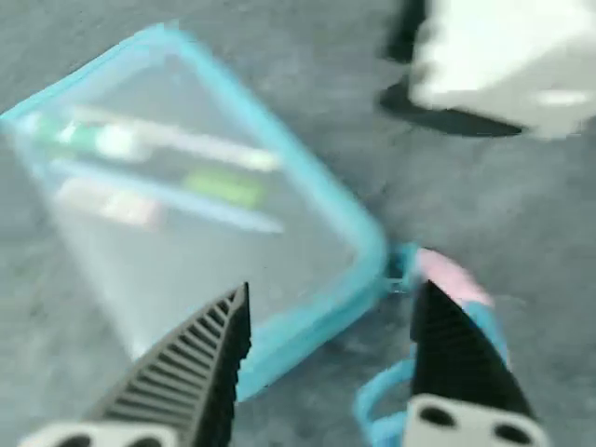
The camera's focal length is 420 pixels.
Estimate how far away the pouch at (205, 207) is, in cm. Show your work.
Real size ≈ 13.7 cm
Endpoints: (86, 279), (304, 148)
Size in pixels = √((304 - 86)² + (279 - 148)²) = 254 px
Distance = focal length × real size / size in pixels = 420 × 13.7 / 254 = 22.7 cm
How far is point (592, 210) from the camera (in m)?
0.18
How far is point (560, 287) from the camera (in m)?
0.18
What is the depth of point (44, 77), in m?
0.29
